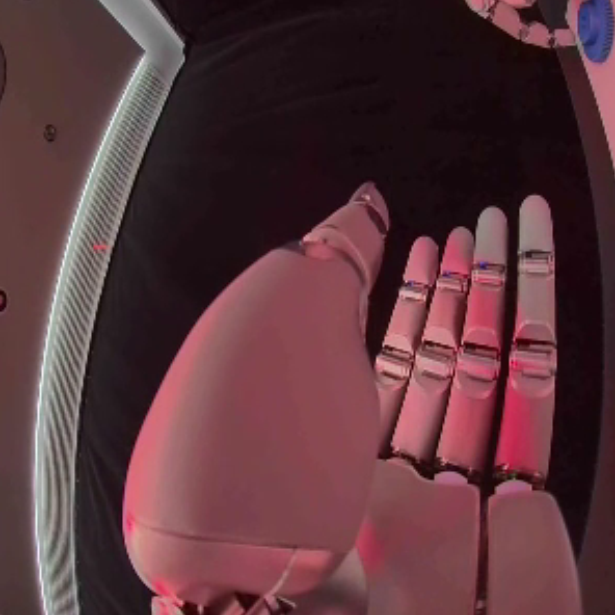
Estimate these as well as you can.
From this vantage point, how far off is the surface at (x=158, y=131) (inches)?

47.6 inches

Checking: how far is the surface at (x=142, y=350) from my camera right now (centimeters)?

93.3 centimeters

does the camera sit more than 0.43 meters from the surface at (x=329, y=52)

yes

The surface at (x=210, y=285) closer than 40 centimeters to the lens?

no

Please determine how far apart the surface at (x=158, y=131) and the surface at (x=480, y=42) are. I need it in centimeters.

142.1 centimeters

